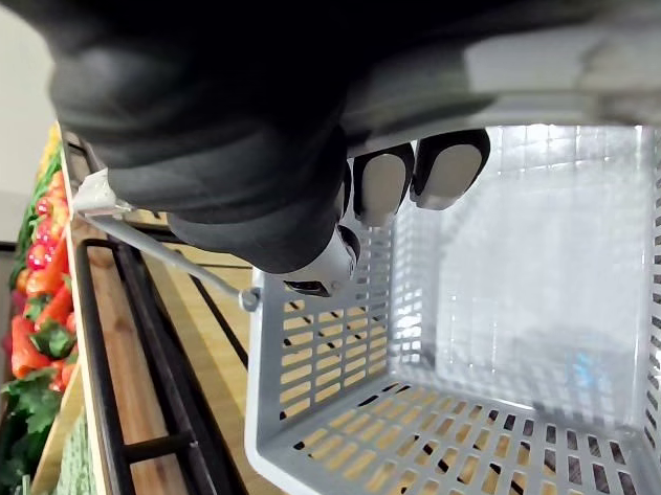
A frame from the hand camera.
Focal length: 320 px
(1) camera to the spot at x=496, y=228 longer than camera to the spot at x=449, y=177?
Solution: Yes
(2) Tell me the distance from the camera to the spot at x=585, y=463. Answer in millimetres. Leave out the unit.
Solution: 221
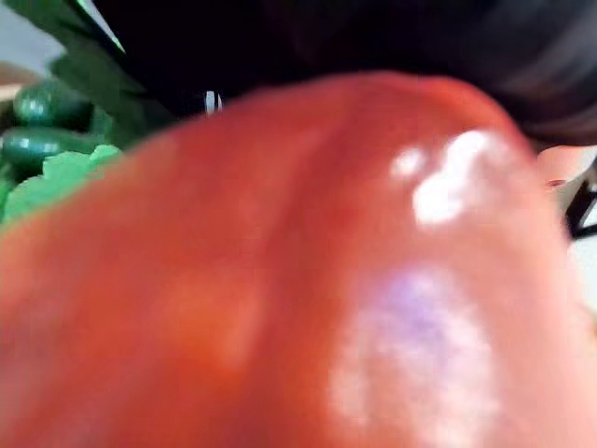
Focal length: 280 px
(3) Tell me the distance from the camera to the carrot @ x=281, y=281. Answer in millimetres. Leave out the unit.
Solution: 51
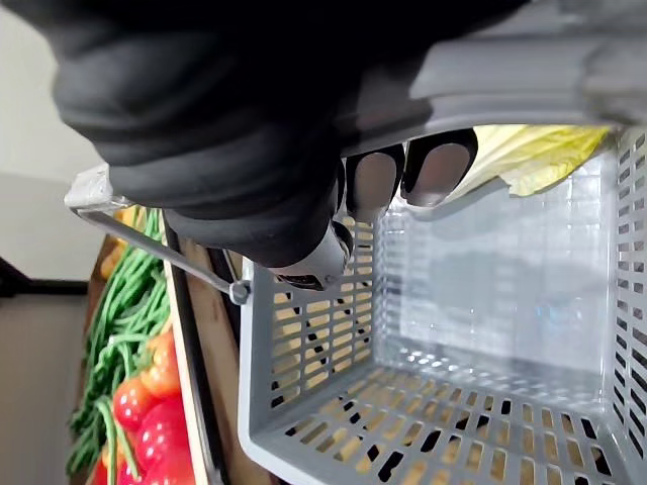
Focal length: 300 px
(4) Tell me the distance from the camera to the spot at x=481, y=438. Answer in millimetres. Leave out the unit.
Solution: 246
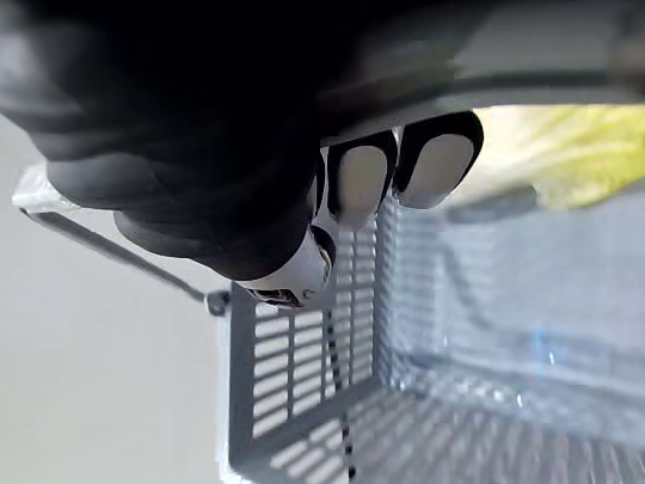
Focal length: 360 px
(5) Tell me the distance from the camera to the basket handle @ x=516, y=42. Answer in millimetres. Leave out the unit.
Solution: 64
